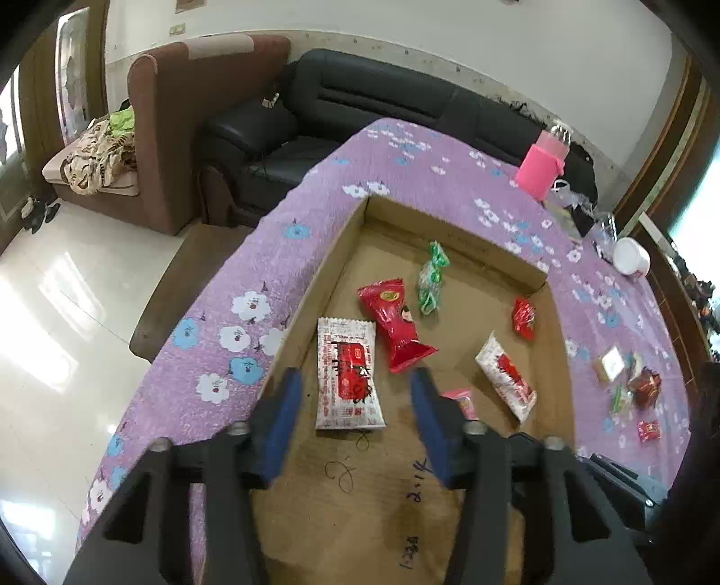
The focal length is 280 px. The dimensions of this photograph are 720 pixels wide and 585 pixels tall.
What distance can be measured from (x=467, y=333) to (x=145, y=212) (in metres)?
1.444

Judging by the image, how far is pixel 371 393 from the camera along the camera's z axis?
153 mm

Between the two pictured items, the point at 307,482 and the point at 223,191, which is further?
the point at 223,191

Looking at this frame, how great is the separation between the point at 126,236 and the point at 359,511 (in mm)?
1652

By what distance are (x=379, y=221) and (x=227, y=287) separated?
0.145 meters

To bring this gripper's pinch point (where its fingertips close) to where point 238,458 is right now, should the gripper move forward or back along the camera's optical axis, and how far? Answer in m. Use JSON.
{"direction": "back", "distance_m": 0.065}

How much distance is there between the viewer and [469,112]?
3.445 ft

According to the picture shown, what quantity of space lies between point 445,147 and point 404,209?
0.372 metres

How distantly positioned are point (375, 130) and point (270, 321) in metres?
0.435

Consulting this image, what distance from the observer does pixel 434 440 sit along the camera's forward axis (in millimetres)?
82

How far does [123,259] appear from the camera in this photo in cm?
100.7

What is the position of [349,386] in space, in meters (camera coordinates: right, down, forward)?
(-0.004, 0.047, 0.153)

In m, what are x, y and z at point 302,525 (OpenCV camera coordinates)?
(-0.029, 0.120, 0.112)

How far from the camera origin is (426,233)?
0.802 ft

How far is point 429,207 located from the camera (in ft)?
1.032

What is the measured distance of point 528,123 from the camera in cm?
103.8

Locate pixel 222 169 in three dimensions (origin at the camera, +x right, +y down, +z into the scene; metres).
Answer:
(-0.563, -0.562, 0.968)

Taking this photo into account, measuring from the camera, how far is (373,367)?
0.165m

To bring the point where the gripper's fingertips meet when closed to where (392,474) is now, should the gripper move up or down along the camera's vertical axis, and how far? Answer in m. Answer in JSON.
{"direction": "down", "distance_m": 0.065}

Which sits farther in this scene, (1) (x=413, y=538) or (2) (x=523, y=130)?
(2) (x=523, y=130)

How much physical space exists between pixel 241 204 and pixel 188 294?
0.750 meters

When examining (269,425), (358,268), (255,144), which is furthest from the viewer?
(255,144)

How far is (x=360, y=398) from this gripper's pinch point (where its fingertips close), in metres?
0.027

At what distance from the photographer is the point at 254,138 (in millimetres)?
919

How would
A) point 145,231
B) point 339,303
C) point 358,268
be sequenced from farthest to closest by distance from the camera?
point 145,231, point 358,268, point 339,303

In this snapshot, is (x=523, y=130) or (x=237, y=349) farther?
(x=523, y=130)

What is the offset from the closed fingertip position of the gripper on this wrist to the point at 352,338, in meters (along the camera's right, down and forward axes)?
(-0.003, -0.013, 0.046)
